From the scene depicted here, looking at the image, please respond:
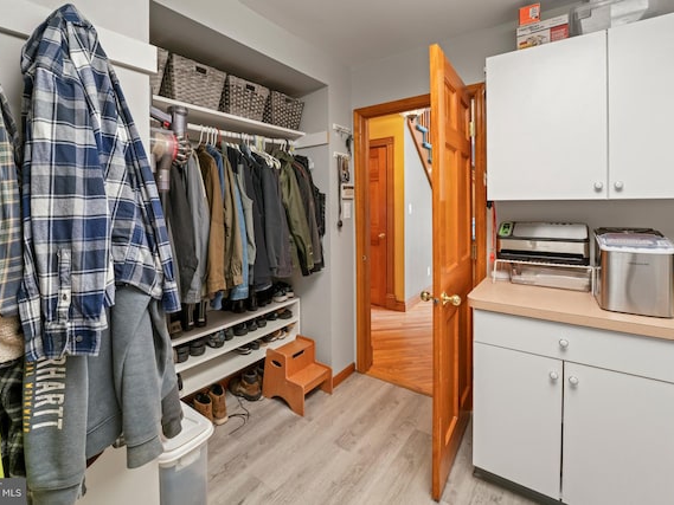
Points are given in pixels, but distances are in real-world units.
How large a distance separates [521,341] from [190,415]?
4.56ft

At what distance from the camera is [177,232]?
1.56 meters

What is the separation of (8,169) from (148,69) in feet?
1.69

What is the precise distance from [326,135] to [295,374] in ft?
5.45

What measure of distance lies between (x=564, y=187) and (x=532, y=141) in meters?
0.26

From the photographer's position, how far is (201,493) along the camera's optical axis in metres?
1.33

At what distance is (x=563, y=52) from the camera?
1.59 meters

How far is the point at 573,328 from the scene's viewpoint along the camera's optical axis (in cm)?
139

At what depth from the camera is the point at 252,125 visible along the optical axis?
7.05 feet

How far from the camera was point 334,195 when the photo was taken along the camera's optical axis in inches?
98.8

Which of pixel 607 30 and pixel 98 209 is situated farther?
pixel 607 30

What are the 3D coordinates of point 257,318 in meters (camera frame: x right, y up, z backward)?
(-0.56, -0.47, -2.42)

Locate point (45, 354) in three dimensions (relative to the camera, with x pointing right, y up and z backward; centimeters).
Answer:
(-60, -21, -69)

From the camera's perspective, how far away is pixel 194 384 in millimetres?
2008

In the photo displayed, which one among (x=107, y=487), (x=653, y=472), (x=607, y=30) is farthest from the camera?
(x=607, y=30)

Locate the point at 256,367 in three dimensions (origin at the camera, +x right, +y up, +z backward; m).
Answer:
(-0.59, -0.84, -2.52)

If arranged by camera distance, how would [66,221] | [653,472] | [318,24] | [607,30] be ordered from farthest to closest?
1. [318,24]
2. [607,30]
3. [653,472]
4. [66,221]

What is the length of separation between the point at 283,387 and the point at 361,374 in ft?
2.38

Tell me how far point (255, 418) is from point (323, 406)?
453mm

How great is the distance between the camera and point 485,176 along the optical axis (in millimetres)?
2106

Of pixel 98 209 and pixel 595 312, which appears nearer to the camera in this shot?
pixel 98 209

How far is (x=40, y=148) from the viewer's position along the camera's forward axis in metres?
0.70

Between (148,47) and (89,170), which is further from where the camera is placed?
(148,47)
